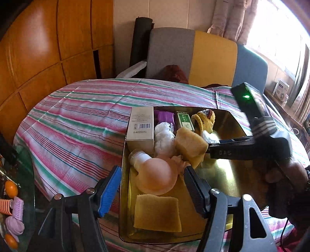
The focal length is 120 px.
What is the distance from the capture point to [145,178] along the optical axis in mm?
188

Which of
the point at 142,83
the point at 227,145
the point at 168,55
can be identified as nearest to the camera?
the point at 227,145

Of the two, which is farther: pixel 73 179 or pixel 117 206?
pixel 73 179

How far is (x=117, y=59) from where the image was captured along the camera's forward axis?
1.20 meters

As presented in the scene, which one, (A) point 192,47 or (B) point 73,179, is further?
(A) point 192,47

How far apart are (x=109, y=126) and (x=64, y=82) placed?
0.75 m

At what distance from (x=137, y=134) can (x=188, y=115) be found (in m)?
0.15

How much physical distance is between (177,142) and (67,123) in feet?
1.18

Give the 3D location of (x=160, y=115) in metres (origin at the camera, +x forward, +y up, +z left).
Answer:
(0.284, 0.047, -0.018)

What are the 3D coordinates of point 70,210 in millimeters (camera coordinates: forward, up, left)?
(57, -53, 58)

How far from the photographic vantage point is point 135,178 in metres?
0.20

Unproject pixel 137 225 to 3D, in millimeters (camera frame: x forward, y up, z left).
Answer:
(129, -125, 20)

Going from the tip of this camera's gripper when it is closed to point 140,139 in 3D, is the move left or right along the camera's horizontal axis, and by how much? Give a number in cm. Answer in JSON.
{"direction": "left", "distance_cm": 2.2}

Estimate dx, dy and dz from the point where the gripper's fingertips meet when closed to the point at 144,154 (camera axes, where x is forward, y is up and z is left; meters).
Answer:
(0.088, 0.000, 0.015)

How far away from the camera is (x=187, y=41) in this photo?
730 millimetres

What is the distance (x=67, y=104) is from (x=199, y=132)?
0.52 metres

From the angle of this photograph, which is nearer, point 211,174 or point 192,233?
point 192,233

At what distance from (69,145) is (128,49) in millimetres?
1307

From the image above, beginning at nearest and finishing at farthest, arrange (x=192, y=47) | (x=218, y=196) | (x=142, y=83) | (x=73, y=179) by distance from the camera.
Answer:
1. (x=218, y=196)
2. (x=73, y=179)
3. (x=142, y=83)
4. (x=192, y=47)

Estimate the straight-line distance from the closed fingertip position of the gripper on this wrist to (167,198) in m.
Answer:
0.07

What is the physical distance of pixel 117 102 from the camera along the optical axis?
40.0 centimetres

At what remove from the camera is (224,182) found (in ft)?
0.68

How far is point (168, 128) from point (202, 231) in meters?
0.22

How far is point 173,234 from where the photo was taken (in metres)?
0.14

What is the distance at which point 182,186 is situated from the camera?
209 mm

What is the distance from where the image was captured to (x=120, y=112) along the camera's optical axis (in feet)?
1.19

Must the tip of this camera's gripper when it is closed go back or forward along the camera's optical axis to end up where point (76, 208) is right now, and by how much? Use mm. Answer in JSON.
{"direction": "back", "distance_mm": 72}
